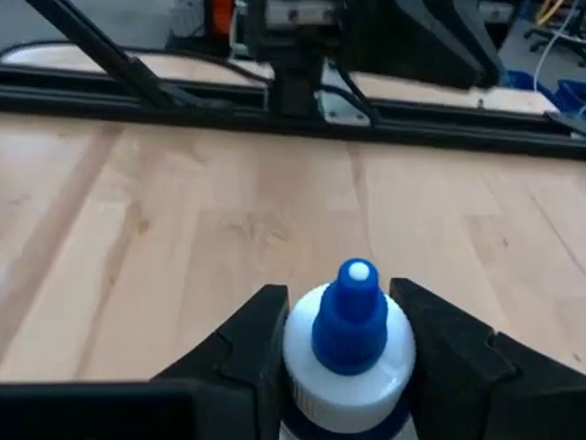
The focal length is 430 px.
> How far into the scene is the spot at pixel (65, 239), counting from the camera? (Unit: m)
0.321 m
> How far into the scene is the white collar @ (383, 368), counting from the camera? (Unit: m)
0.079 m
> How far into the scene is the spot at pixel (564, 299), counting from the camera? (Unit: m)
0.327 m
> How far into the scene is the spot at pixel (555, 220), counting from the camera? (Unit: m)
0.401 m
